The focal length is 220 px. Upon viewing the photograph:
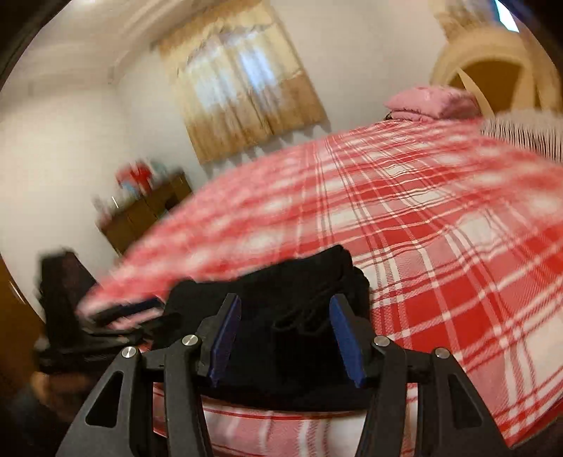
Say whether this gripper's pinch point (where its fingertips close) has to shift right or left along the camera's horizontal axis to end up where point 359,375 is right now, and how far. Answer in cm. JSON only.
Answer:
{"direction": "right", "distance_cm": 2.6}

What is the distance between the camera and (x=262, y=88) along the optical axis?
1781 millimetres

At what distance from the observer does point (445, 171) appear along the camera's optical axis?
1.143ft

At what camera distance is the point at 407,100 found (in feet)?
2.959

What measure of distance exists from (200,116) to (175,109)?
38.7cm

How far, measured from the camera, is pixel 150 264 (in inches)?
20.44

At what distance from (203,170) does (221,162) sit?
0.255 m

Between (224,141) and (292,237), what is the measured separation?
7.171 feet

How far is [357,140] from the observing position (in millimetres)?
868

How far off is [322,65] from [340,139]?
1.318 m

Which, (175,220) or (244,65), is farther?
(244,65)

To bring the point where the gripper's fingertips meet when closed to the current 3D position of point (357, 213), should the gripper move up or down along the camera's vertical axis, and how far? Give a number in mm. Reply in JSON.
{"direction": "up", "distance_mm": 86}

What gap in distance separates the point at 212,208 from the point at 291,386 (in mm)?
695

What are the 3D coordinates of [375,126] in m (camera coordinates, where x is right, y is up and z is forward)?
(0.559, 0.706, 1.089)

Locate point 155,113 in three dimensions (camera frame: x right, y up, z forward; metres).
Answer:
(-1.603, 1.627, 2.007)

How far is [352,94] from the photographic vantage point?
1.716 meters

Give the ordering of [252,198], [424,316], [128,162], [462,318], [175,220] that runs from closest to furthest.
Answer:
[462,318]
[424,316]
[252,198]
[175,220]
[128,162]

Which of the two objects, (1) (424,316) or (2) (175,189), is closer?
(1) (424,316)

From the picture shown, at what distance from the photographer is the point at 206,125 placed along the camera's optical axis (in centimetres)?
204.6

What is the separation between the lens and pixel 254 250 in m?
0.379

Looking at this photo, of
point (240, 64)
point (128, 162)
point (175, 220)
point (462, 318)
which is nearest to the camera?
point (462, 318)

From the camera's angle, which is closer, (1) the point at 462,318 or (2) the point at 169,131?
(1) the point at 462,318

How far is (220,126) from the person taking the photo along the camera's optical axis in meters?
2.046

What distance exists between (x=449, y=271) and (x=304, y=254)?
19.5cm

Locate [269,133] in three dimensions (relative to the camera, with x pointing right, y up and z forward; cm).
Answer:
(-14.4, 110.9, 201.1)

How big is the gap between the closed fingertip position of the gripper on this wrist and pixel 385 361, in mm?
76

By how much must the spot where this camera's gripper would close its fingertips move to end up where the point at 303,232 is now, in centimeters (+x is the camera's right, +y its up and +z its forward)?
(3.3, 5.3, 23.2)
